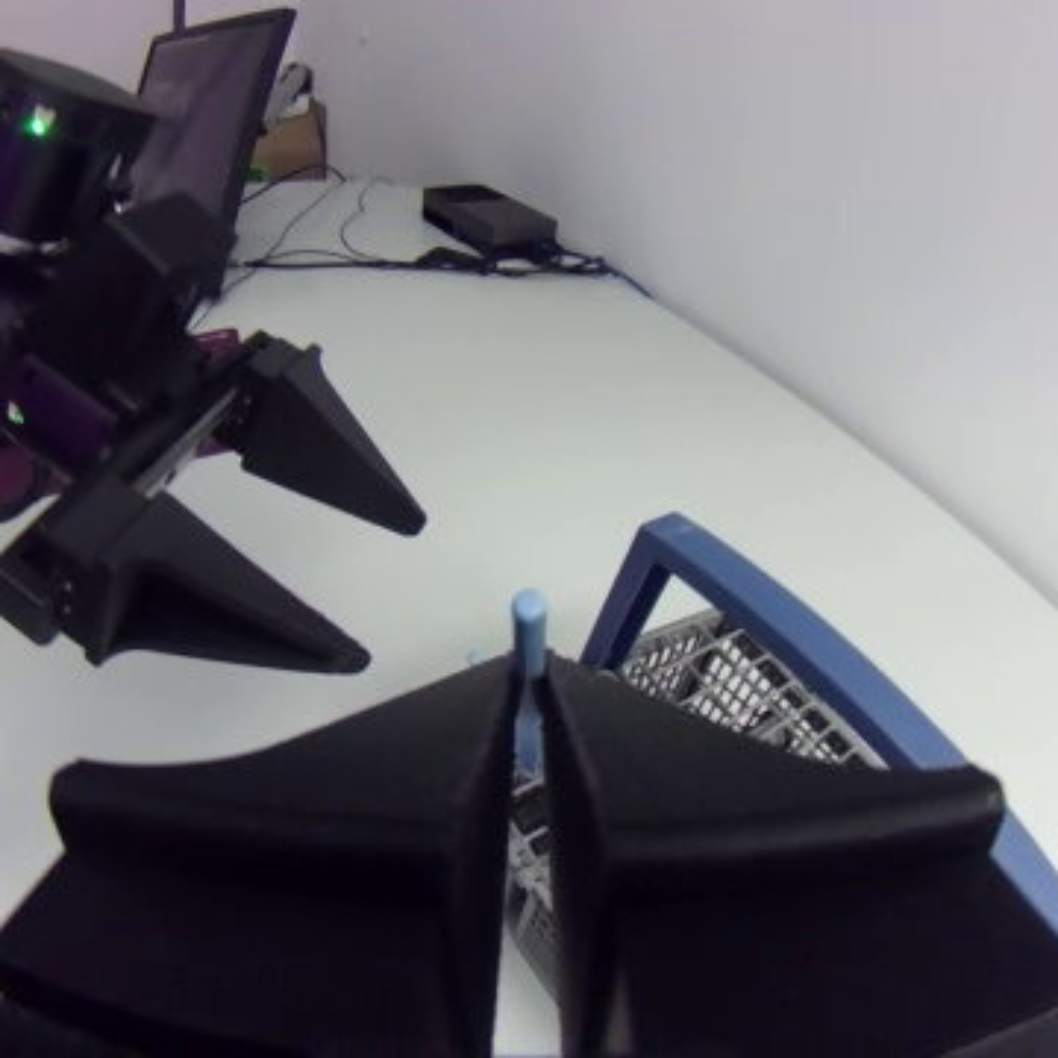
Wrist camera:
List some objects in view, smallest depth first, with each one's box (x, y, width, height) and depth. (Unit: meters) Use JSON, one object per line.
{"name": "black monitor", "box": [129, 9, 165, 217], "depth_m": 0.719}
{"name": "cardboard box", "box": [250, 100, 76, 82], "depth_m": 1.792}

